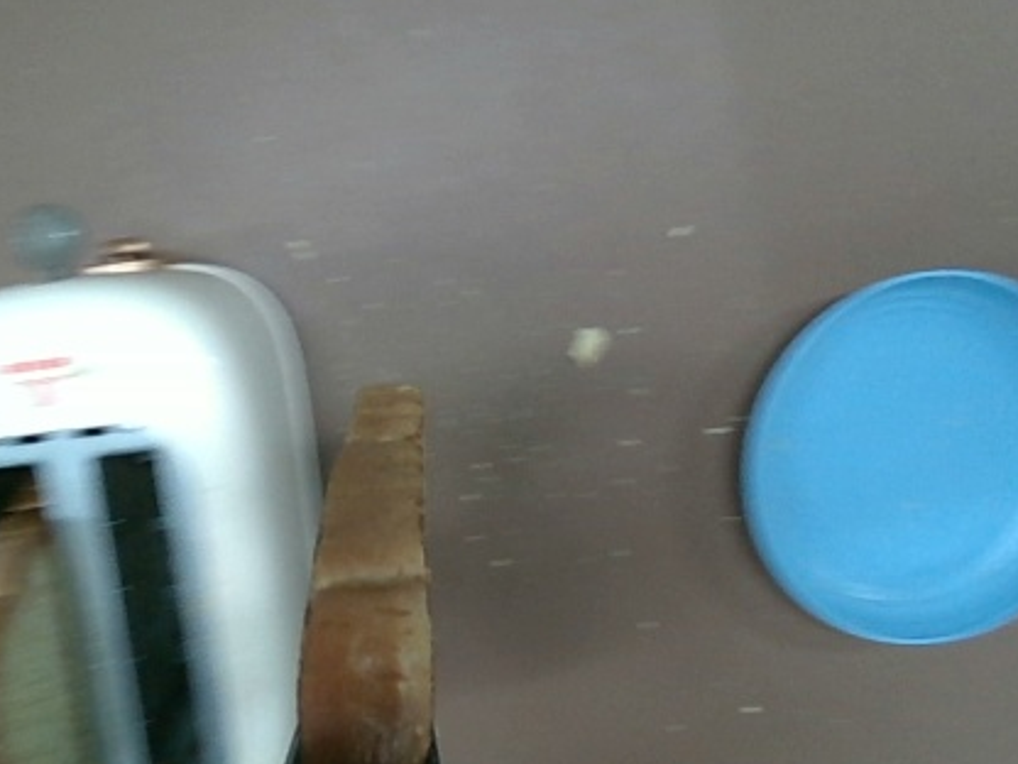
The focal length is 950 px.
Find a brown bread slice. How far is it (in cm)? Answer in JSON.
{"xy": [370, 591], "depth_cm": 13.2}
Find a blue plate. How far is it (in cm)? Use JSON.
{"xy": [931, 454], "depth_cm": 50.7}
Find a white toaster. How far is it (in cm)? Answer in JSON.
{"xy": [226, 429], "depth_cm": 33.3}
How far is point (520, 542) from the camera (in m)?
0.506
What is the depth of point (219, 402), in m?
0.332
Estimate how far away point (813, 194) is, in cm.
49.0
